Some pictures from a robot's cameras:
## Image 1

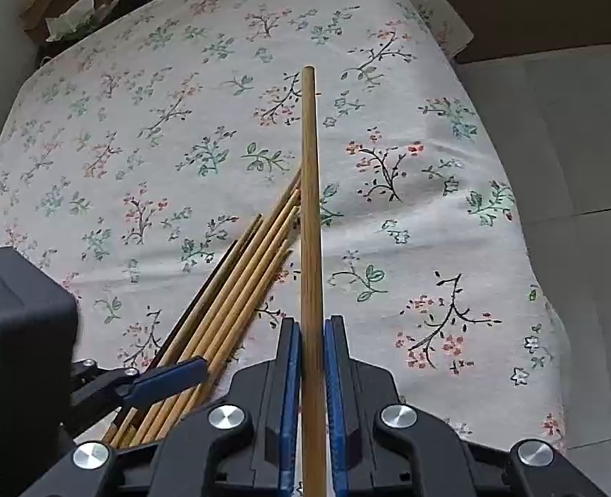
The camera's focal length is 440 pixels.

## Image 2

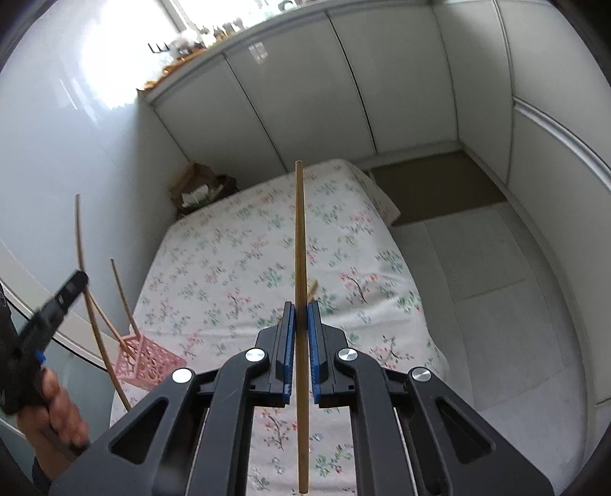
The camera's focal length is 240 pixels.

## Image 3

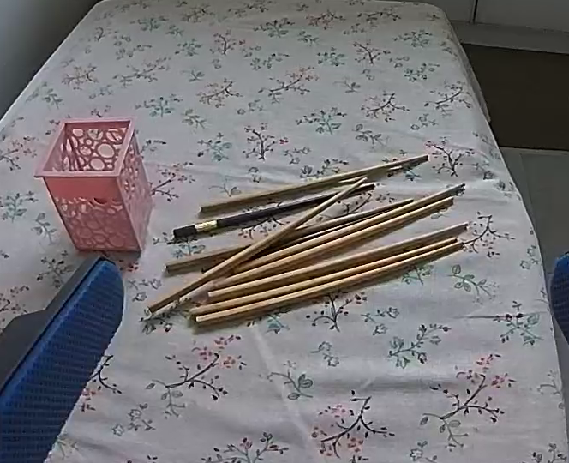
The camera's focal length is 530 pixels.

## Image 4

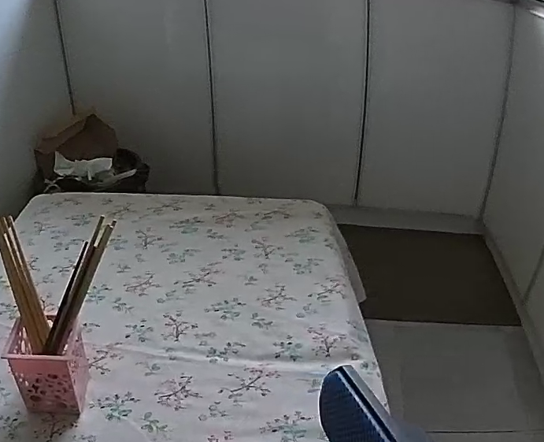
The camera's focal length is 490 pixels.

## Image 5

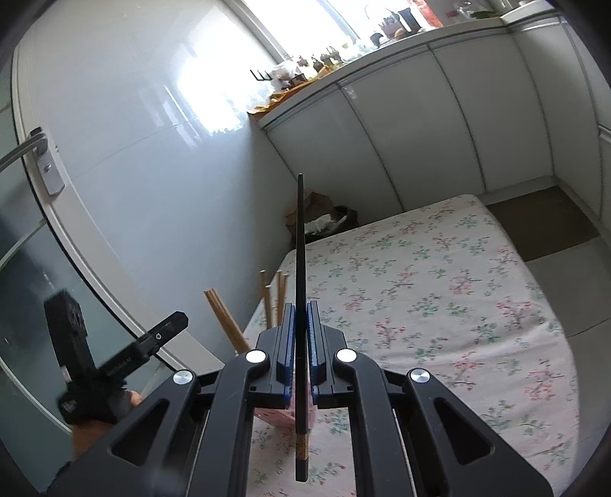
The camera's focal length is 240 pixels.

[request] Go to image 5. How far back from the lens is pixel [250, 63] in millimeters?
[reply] 1009
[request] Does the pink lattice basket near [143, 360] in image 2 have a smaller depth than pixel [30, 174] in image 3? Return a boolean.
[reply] True
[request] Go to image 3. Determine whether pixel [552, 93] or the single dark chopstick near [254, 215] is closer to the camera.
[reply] single dark chopstick near [254, 215]
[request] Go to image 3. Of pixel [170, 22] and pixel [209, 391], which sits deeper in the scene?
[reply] pixel [170, 22]
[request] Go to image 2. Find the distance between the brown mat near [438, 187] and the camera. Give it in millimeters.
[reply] 777
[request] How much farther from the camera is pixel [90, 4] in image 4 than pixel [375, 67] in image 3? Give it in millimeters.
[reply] 453
